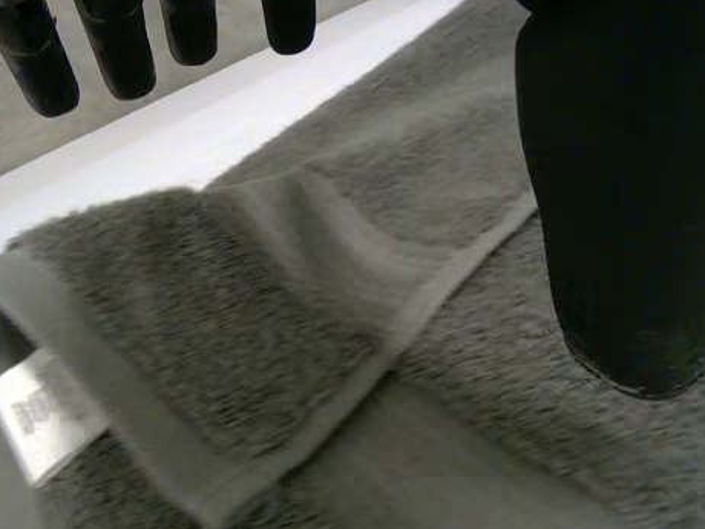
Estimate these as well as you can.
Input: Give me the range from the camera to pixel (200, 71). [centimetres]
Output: 66cm
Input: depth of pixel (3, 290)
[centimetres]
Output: 17cm
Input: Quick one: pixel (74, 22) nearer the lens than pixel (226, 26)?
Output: Yes
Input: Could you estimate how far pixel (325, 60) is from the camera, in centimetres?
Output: 61cm
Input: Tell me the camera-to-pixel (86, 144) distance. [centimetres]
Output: 58cm
